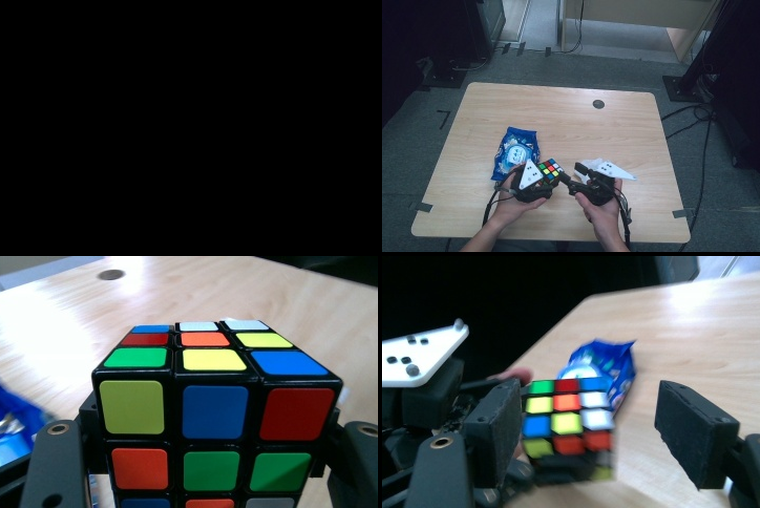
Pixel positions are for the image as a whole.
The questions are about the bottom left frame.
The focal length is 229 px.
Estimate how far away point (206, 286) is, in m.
0.374
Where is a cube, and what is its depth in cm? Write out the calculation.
Pixel: (213, 408)
Endpoints: (99, 413), (331, 413)
Size in pixels = 331 - 99 = 232 px
Actual size ≈ 6.3 cm
Distance = focal length * actual size / size in pixels = 229 * 6.3 / 232 = 6.2 cm
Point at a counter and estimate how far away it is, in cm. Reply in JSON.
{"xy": [56, 319], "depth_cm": 31.6}
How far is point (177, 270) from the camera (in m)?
0.424
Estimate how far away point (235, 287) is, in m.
0.369
